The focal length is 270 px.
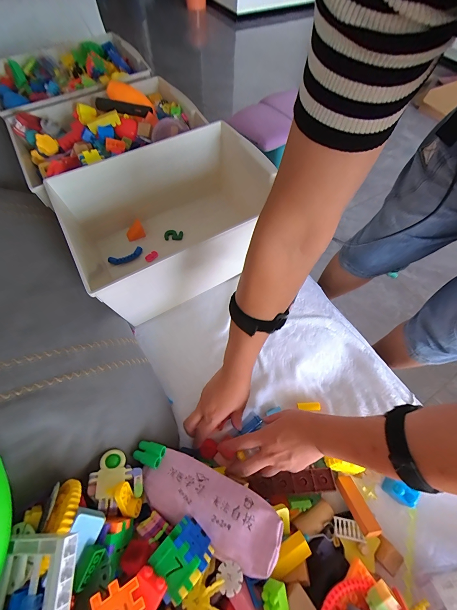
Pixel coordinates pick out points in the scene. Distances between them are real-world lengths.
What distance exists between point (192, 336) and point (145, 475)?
25.5cm

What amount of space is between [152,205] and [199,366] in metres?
0.417

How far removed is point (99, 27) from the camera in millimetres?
1387

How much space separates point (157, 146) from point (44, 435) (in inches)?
22.06

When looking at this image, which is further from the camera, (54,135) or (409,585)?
(54,135)

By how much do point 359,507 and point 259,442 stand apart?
17.5 centimetres

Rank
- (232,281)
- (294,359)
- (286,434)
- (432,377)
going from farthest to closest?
(432,377), (232,281), (294,359), (286,434)

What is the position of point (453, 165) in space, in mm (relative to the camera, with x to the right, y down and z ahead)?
(342, -212, 411)

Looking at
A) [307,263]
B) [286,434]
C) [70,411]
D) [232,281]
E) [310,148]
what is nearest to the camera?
[310,148]

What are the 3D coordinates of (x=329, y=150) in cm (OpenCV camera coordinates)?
(7.9, -12.0, 20.9)

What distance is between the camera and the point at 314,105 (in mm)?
210

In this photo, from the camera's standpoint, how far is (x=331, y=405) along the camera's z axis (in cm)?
50.4

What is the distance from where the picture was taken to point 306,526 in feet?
1.289

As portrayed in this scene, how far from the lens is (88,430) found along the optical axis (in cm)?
35.5

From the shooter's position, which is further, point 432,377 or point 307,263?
point 432,377

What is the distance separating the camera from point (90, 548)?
0.275m

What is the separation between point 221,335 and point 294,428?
23.0cm

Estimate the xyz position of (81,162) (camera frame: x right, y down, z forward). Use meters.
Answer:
(-0.317, -0.307, 0.574)

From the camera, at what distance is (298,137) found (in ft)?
0.754

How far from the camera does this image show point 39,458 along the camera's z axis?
31.3 cm

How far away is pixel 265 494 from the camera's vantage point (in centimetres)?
41.5

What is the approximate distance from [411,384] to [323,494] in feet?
2.359

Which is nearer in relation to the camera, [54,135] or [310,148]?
[310,148]
